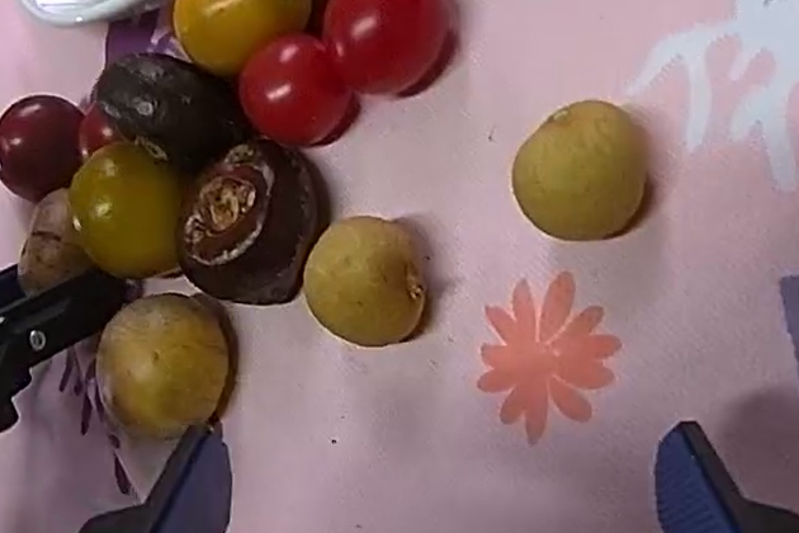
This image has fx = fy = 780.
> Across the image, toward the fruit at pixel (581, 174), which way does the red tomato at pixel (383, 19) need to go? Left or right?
right
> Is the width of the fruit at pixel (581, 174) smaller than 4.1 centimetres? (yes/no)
yes
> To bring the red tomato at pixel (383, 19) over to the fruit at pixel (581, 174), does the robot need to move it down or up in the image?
down
